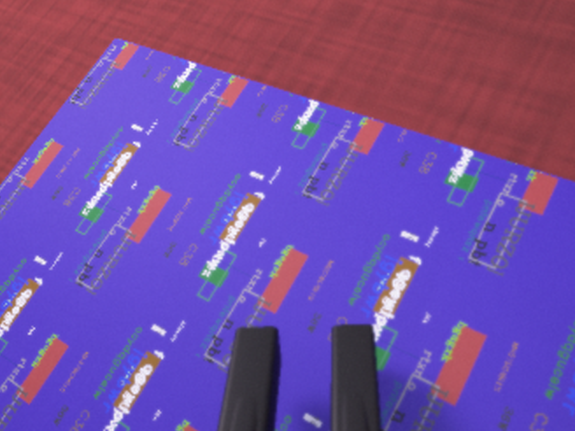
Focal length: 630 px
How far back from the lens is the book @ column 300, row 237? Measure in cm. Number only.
18.2
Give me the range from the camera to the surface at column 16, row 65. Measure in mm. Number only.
320
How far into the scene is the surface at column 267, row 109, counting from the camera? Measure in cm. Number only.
20.7
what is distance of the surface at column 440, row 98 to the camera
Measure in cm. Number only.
22.6
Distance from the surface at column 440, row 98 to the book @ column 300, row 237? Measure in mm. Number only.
84
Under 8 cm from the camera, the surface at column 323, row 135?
no
